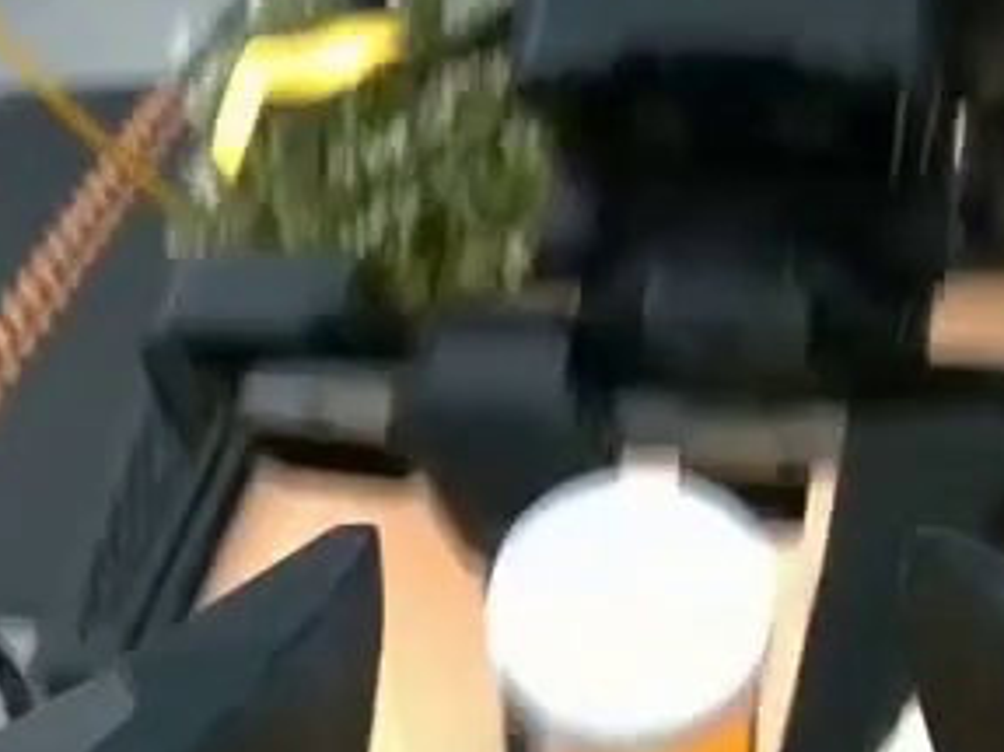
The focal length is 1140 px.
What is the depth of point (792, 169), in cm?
15.4
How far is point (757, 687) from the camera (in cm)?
9.8
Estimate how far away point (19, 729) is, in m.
0.07
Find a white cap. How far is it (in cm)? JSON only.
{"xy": [638, 561], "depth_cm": 10.3}
